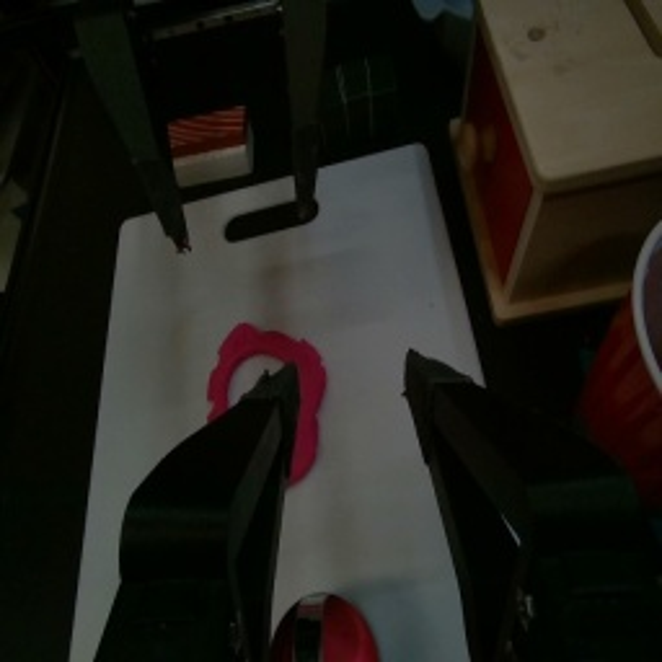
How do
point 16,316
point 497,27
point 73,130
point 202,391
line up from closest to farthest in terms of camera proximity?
point 497,27 → point 202,391 → point 16,316 → point 73,130

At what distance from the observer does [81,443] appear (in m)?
0.290

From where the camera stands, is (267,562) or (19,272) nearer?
(267,562)

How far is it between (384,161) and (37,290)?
31.4 centimetres

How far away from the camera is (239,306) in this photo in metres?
0.312

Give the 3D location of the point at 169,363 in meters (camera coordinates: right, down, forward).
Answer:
(-0.119, 0.017, 0.303)

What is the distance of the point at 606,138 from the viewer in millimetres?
189

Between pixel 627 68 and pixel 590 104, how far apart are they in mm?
27

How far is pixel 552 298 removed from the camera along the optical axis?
0.882 ft

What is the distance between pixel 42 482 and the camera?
284 millimetres

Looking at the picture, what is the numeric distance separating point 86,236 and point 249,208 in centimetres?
15.6

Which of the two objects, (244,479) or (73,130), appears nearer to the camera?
(244,479)

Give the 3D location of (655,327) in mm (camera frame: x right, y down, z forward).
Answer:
(171, -2, 209)

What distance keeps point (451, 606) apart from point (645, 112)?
0.210 metres

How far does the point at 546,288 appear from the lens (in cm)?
26.2

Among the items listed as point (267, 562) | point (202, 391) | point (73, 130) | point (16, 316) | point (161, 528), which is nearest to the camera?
point (161, 528)

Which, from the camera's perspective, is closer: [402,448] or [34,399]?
[402,448]

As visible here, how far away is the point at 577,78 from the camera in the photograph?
0.672 feet

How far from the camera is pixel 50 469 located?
287mm

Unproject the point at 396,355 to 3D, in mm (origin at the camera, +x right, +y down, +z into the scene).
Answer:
(47, 12, 277)

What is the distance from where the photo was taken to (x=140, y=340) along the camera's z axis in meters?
0.315

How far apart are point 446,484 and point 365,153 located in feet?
0.914

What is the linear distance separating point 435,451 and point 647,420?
10.1cm
